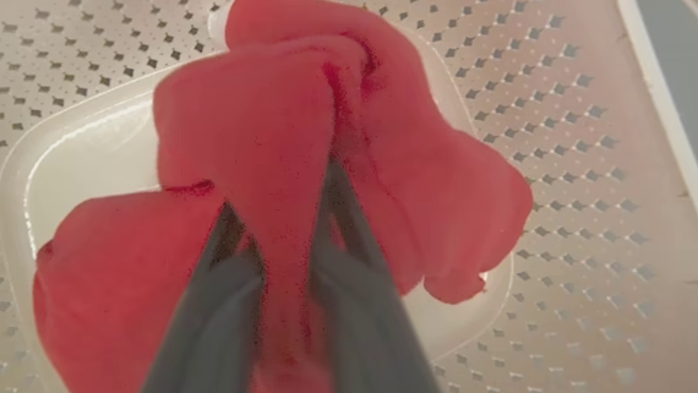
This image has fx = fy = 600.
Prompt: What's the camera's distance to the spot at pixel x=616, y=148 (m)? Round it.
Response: About 0.27 m.

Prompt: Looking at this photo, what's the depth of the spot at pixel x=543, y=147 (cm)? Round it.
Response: About 31 cm.

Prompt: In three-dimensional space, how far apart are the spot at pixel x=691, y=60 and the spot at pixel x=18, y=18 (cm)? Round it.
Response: About 36 cm.

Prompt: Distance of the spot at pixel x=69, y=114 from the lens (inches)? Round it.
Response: About 12 in.

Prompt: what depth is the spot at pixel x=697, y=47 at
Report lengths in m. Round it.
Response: About 0.36 m.

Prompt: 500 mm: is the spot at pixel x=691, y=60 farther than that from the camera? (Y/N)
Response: N.

